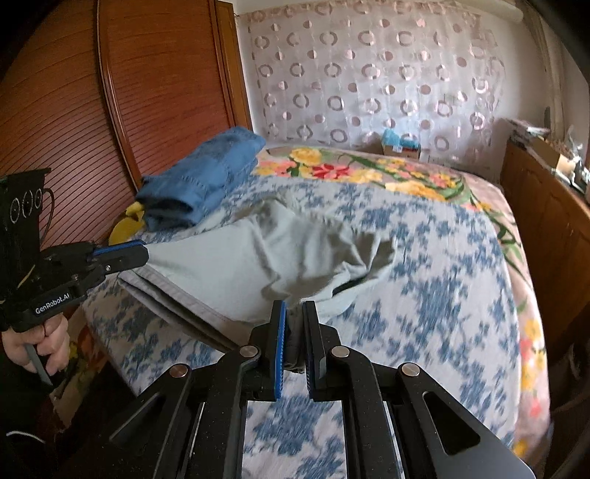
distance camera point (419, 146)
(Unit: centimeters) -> It's roughly 154.3 centimeters from the lens.
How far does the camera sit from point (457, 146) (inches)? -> I'd say 56.4 inches.
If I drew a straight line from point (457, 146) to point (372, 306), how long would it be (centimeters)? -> They're about 203.4 centimeters apart.
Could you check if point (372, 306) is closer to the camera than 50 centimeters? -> yes
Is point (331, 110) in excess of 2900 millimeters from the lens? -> no
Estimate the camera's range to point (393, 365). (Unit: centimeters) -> The depth is 21.0 centimeters.
